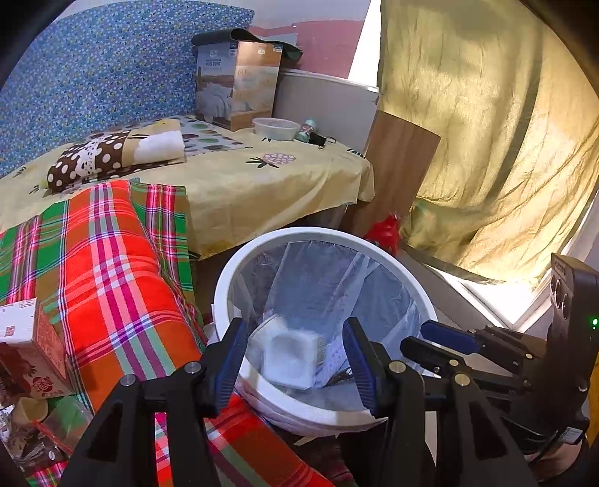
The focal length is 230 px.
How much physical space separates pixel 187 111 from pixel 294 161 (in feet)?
3.074

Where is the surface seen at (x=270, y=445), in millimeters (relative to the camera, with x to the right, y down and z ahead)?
(-18, 123, 120)

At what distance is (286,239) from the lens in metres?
0.290

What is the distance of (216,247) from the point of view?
59.5 cm

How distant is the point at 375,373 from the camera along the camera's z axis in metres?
0.073

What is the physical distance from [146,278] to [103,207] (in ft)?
0.572

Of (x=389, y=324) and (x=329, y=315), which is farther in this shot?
(x=329, y=315)

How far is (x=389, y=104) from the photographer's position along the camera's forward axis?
802 mm

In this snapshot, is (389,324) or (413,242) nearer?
(389,324)

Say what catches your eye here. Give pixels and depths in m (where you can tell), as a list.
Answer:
- carton (30, 345)
- plaid blanket (105, 262): 0.175 m
- white trash bin (228, 277): 0.215 m
- yellow curtain (487, 131)
- white cup (288, 354)

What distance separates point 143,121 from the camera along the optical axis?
0.904 meters

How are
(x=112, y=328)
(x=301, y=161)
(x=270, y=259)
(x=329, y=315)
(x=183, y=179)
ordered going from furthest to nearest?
(x=301, y=161)
(x=183, y=179)
(x=329, y=315)
(x=270, y=259)
(x=112, y=328)

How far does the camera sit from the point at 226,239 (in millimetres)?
604

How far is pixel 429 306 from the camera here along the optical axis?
0.240 m

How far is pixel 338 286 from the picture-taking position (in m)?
0.340

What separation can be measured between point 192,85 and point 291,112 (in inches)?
25.31

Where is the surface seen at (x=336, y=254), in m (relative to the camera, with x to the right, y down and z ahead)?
(0.054, -0.011, 0.321)

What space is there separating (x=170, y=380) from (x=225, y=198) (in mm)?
524
